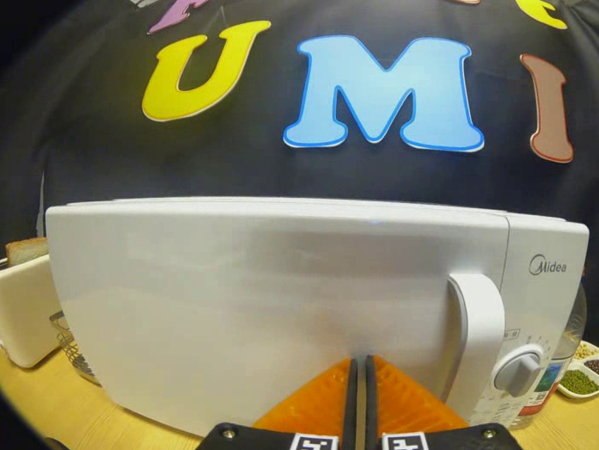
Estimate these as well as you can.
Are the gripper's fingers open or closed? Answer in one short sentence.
The gripper's fingers are closed.

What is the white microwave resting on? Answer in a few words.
a light wooden tabletop

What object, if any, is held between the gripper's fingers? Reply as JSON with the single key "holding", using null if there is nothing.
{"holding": null}

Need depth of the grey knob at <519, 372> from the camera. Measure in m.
0.109

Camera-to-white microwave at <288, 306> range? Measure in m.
0.125

